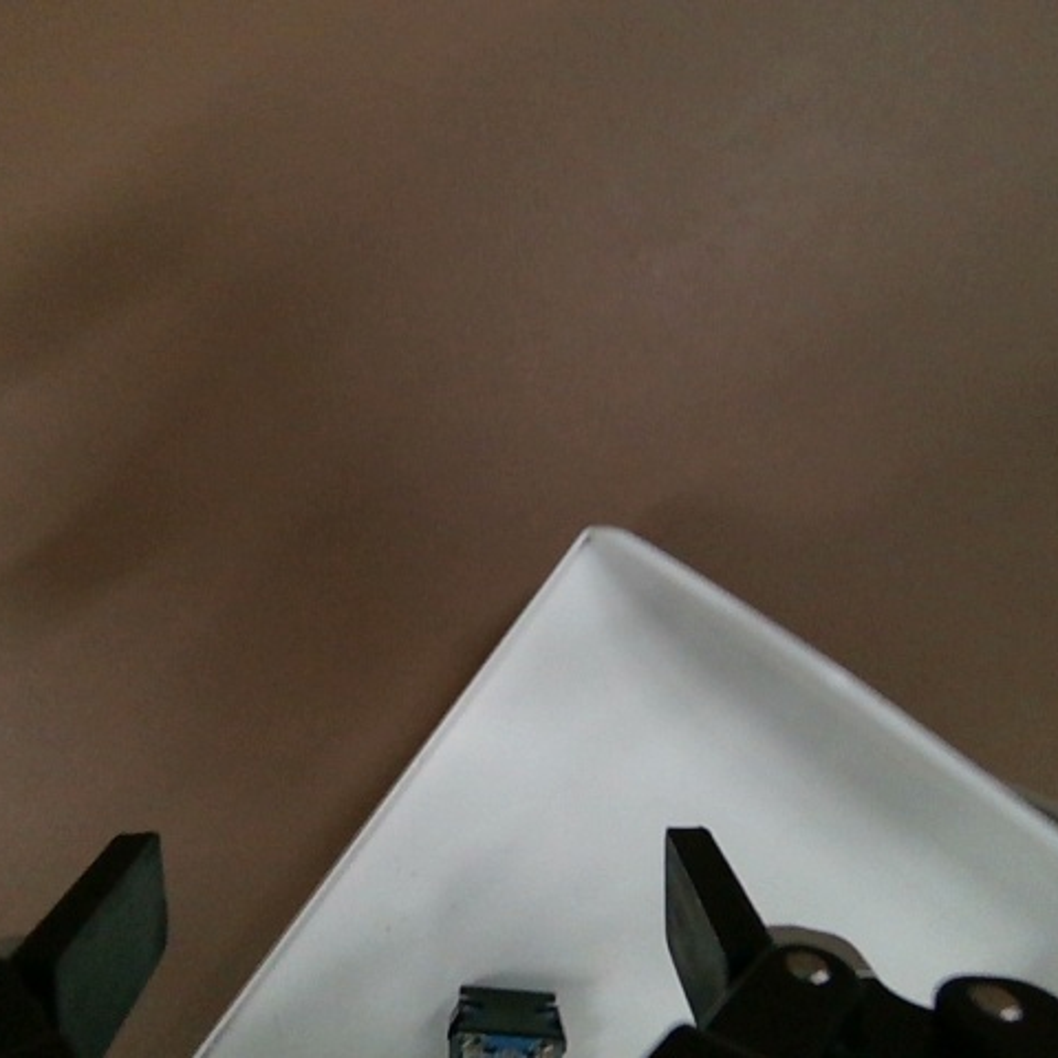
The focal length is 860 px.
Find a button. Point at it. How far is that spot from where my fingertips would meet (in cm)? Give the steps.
Where the fingertips would meet: pixel (413, 843), depth ≈ 16.4 cm
Button: pixel (503, 1026), depth ≈ 27.4 cm
Ahead = object depth − fingertip depth = 27.4 − 16.4 = 11.0 cm
Right of the fingertips ≈ 2.2 cm
Down from the fingertips ≈ 10.0 cm
Distance = √(ahead² + right² + down²) = √(11.0² + 2.2² + 10.0²) = 15.0 cm
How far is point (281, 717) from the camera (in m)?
0.36
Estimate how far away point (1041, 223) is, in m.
0.36
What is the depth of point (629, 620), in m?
0.28
